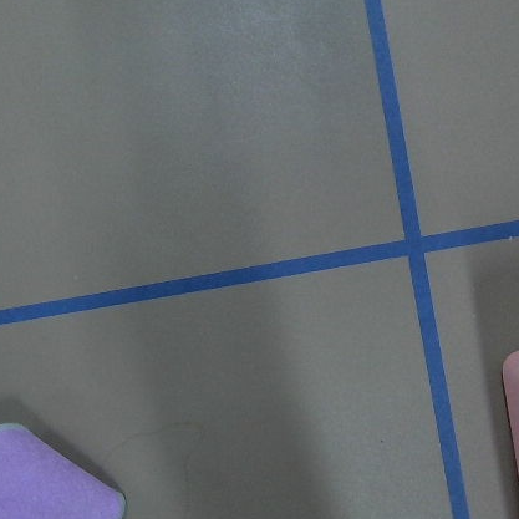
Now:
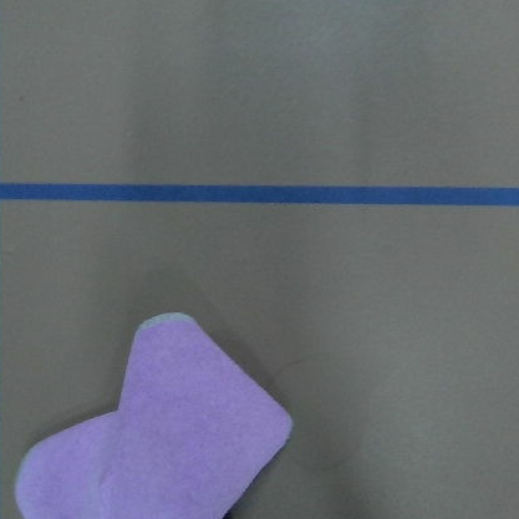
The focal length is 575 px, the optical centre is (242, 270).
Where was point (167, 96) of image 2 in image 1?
out of view
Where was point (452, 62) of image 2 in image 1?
[128, 219]
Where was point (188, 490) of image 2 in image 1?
out of view
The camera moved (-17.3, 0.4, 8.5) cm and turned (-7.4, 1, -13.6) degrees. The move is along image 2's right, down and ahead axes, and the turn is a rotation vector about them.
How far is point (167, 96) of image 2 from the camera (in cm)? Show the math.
In image 1: out of view, so can't triangulate
Depth by eye ≈ 31.2 cm
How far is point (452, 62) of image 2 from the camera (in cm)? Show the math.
In image 1: (128, 219)
Lens distortion: small
Corrected for the turn = (128, 219) rotated by (7.4, -1, 13.6) degrees = (139, 116)
Shift in x = 139 − 452 = -313 px
Pixels from centre = 139 − 242 = -103 px
Depth = (focal length × move right − pixels from centre × move ahead) / shift = (575 × (-17.3) − (-103) × 8.5) / (-313) = (-9947.5 − (-875.5)) / (-313) = -9072 / (-313) = 29.0 cm
